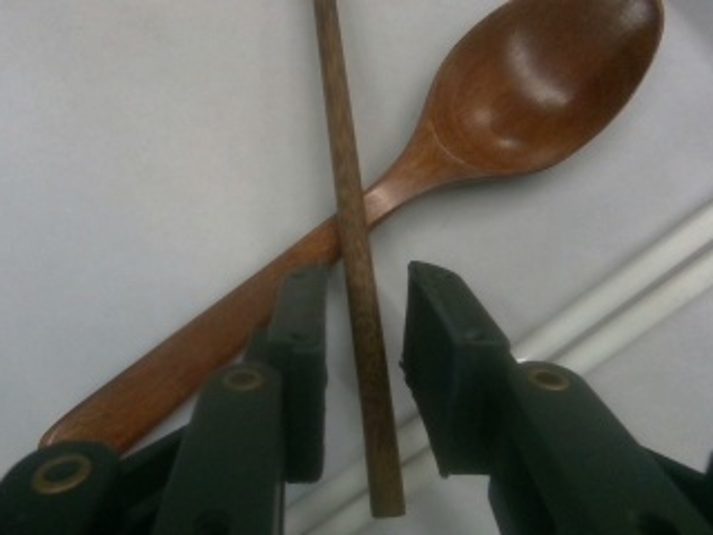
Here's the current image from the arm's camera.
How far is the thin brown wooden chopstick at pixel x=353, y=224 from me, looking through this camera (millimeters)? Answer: I'd say 114mm.
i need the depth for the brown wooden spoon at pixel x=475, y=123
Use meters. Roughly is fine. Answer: I'd estimate 0.12m.
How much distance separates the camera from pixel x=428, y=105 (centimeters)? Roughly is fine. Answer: Its depth is about 12cm.
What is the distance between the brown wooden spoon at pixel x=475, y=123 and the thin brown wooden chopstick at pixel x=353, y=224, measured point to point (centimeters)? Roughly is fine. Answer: Roughly 4cm.
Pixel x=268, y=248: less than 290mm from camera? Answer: Yes.
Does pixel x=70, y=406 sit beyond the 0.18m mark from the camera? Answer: No.
